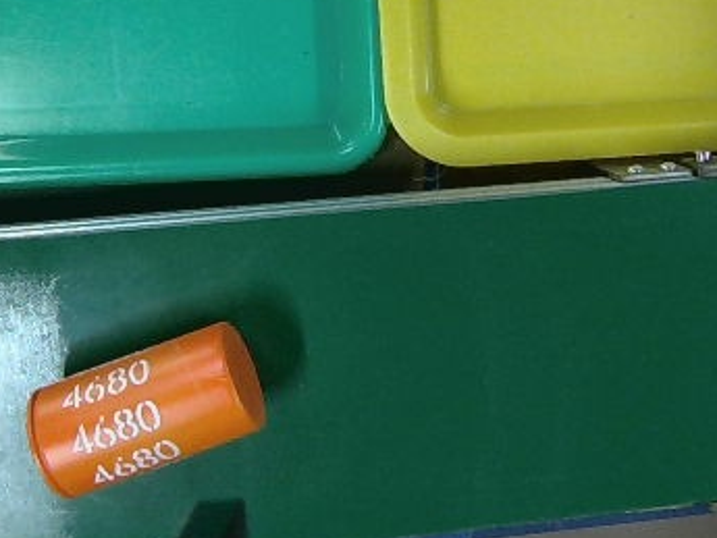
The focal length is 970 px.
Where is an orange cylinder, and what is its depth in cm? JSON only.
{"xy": [179, 397], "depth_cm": 38.0}
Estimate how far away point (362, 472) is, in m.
0.418
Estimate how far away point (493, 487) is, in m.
0.424
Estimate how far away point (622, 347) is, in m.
0.422
